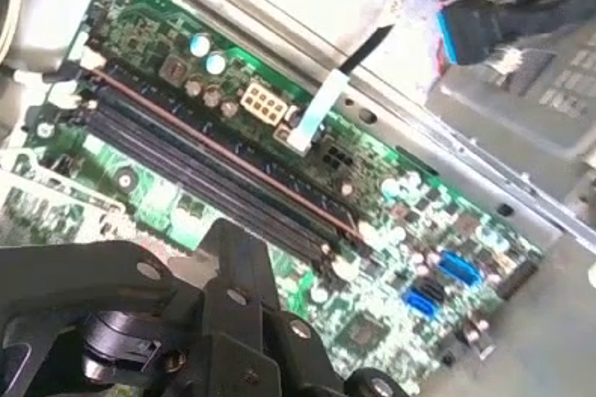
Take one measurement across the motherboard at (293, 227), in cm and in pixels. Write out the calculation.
Real size ≈ 23.6 cm
Edge pixels: (47, 102), (487, 326)
Size in pixels = √((487 − 47)² + (326 − 102)²) = 494 px
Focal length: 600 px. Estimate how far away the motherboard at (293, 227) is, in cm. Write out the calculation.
Depth = focal length × real size / size in pixels = 600 × 23.6 / 494 = 28.7 cm
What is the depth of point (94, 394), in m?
0.11
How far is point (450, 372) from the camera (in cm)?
31.7
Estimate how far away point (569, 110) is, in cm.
16.6
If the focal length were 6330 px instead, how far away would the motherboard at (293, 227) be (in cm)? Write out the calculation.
Depth = focal length × real size / size in pixels = 6330 × 23.6 / 494 = 302.4 cm
